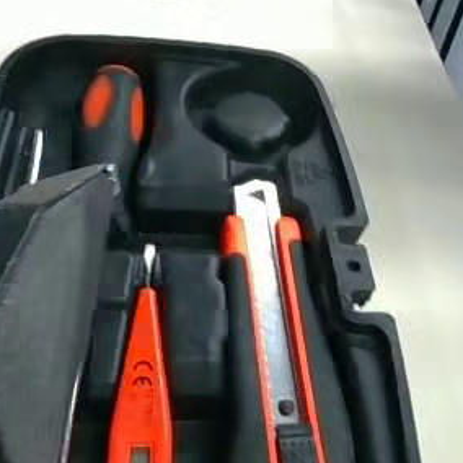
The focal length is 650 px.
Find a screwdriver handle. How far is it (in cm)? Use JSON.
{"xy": [111, 105], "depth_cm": 25.7}
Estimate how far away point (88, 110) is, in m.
0.26
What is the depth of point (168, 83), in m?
0.28
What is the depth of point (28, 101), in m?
0.26
